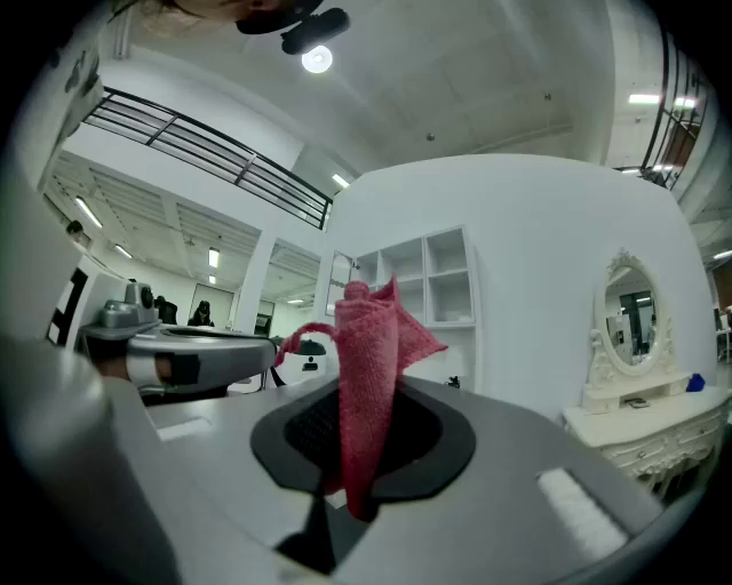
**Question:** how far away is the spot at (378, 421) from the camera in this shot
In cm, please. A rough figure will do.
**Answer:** 8 centimetres

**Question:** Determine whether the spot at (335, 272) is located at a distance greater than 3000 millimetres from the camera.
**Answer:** nope

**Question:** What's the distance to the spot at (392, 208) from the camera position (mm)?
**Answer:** 1800 millimetres

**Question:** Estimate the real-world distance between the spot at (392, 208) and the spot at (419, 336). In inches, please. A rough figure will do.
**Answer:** 76 inches

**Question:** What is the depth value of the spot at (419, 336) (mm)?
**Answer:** 108 millimetres

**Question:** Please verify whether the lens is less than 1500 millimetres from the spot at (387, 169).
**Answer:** nope

